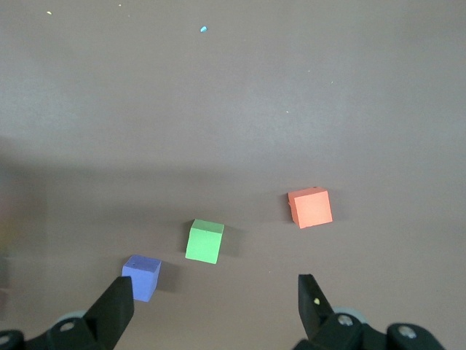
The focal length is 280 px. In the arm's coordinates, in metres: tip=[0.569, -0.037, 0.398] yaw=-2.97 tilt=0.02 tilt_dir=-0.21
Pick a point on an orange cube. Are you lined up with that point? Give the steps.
Orange cube: at (309, 203)
Going straight down, the gripper lands at: (230, 184)
Offset right in the image ≈ 0.143 m
Offset up in the image ≈ -0.029 m
Image right, in the arm's axes = (cos(yaw), sin(yaw)) = (cos(-2.97), sin(-2.97)) = (-0.985, -0.171)
Image up, in the arm's axes = (-sin(yaw), cos(yaw)) = (0.171, -0.985)
Move = offset right * image right + offset up * image up = 0.143 * (-0.985, -0.171) + (-0.029) * (0.171, -0.985) = (-0.146, 0.004) m
Goal = tip + move = (0.569, -0.037) + (-0.146, 0.004) = (0.423, -0.033) m
Length of the move = sqrt((-0.146)^2 + 0.004^2) = 0.146 m
Lined up (within 0.02 m)? 0.146 >= 0.02, so no
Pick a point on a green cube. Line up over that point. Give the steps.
Green cube: at (204, 240)
Going straight down, the gripper lands at: (230, 184)
Offset right in the image ≈ -0.047 m
Offset up in the image ≈ -0.096 m
Image right, in the arm's axes = (cos(yaw), sin(yaw)) = (cos(-2.97), sin(-2.97)) = (-0.985, -0.171)
Image up, in the arm's axes = (-sin(yaw), cos(yaw)) = (0.171, -0.985)
Move = offset right * image right + offset up * image up = -0.047 * (-0.985, -0.171) + (-0.096) * (0.171, -0.985) = (0.030, 0.103) m
Goal = tip + move = (0.569, -0.037) + (0.030, 0.103) = (0.599, 0.066) m
Length of the move = sqrt(0.030^2 + 0.103^2) = 0.107 m
Lined up before the move (within 0.02 m)? 0.107 >= 0.02, so no
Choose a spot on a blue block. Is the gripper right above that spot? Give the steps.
Blue block: at (143, 269)
Going straight down, the gripper lands at: (230, 184)
Offset right in the image ≈ -0.166 m
Offset up in the image ≈ -0.153 m
Image right, in the arm's axes = (cos(yaw), sin(yaw)) = (cos(-2.97), sin(-2.97)) = (-0.985, -0.171)
Image up, in the arm's axes = (-sin(yaw), cos(yaw)) = (0.171, -0.985)
Move = offset right * image right + offset up * image up = -0.166 * (-0.985, -0.171) + (-0.153) * (0.171, -0.985) = (0.137, 0.179) m
Goal = tip + move = (0.569, -0.037) + (0.137, 0.179) = (0.706, 0.142) m
Length of the move = sqrt(0.137^2 + 0.179^2) = 0.225 m
Lined up (within 0.02 m)? 0.225 >= 0.02, so no
